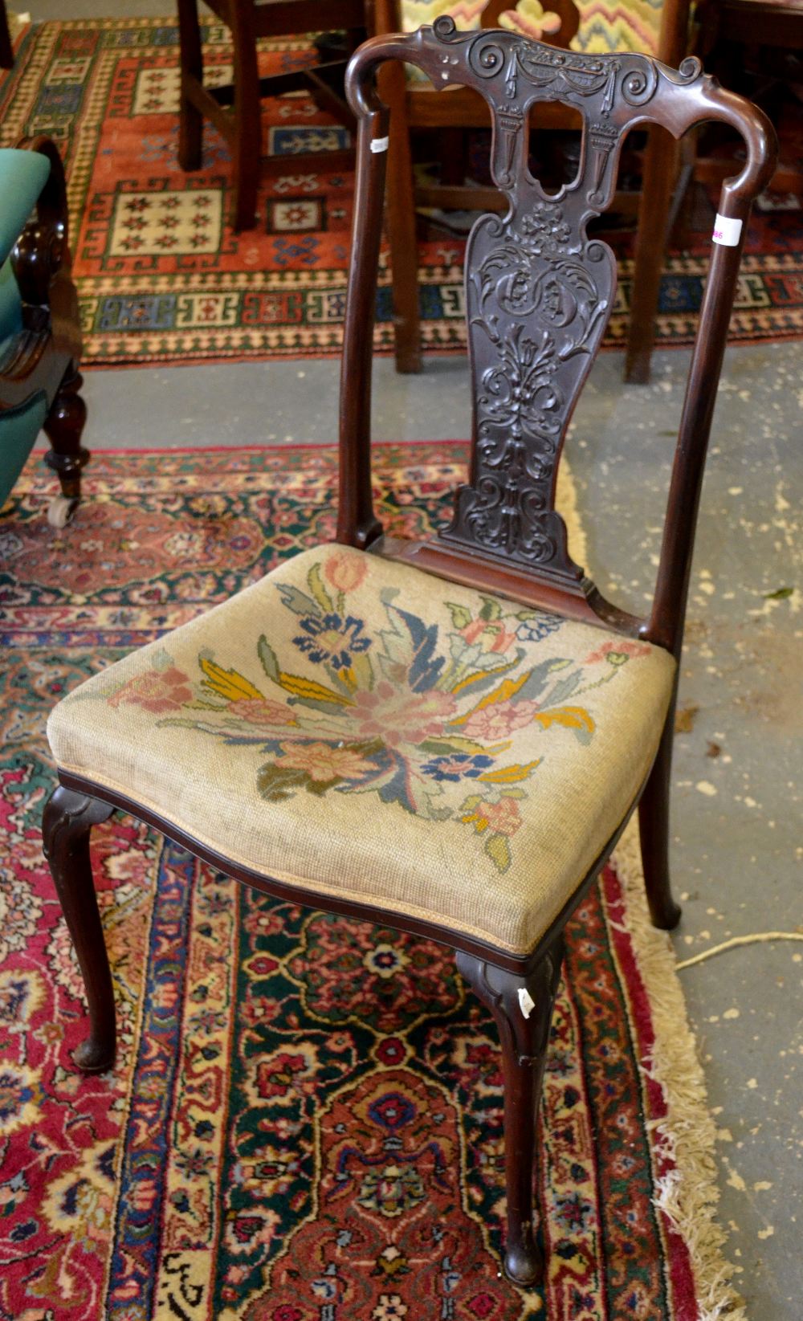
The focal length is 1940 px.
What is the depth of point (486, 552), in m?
1.748
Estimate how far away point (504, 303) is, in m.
1.649
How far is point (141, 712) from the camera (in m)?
1.575
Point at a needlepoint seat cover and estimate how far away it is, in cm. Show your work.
Pixel: (382, 741)
Opposite edges: (59, 704), (646, 768)
Size in pixels = √((646 - 59)² + (768 - 704)²) = 590 px
Actual size ≈ 48.0 cm
Distance = focal length × actual size / size in pixels = 1940 × 48.0 / 590 = 157.8 cm
